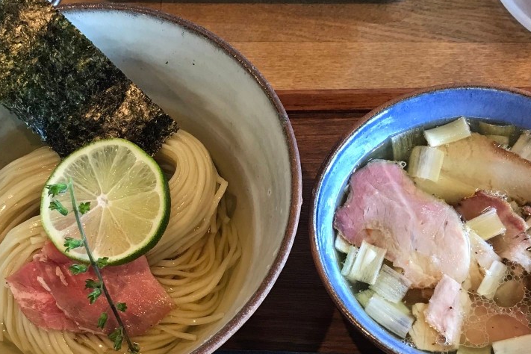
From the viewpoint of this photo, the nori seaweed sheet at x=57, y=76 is 38.2 cm away.
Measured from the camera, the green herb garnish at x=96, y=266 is 37.4 cm away.
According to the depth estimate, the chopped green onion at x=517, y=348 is 39.6 cm from the camera.
